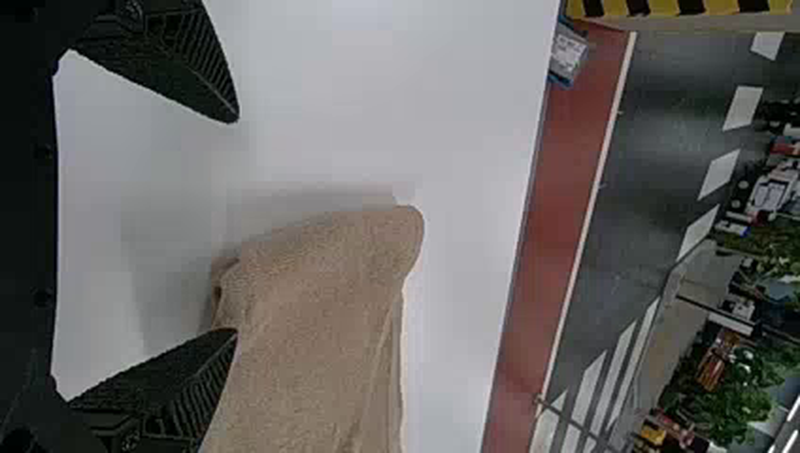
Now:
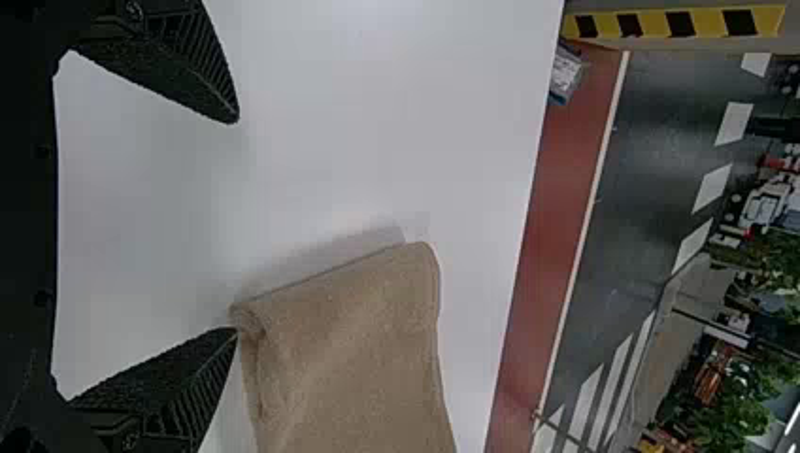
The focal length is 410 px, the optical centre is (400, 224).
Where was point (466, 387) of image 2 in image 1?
[466, 366]
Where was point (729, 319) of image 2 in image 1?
[733, 307]
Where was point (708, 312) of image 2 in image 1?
[713, 299]
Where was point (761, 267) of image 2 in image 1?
[767, 253]
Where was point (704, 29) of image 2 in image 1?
[714, 5]
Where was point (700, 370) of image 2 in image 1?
[704, 357]
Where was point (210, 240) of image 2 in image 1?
[191, 202]
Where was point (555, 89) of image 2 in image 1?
[559, 71]
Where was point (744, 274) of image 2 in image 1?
[750, 261]
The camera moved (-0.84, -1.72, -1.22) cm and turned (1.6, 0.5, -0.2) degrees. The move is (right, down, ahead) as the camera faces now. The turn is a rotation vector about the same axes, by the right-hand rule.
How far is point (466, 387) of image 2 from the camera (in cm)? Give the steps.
Match in image 1: (466, 366)
Lens distortion: small
Without the rotation = (466, 366) rotated by (-1.6, -0.5, 0.2) degrees = (462, 379)
Parallax in y = 379 - 387 = -8 px, too small to triangulate
Depth by eye ~ 56.4 cm
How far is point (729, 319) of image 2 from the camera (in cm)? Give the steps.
Match in image 1: (733, 307)
Lens distortion: small
Without the rotation = (733, 307) rotated by (-1.6, -0.5, 0.2) degrees = (729, 320)
Parallax in y = 320 - 319 = 1 px, too small to triangulate
Depth by eye ~ 838.6 cm
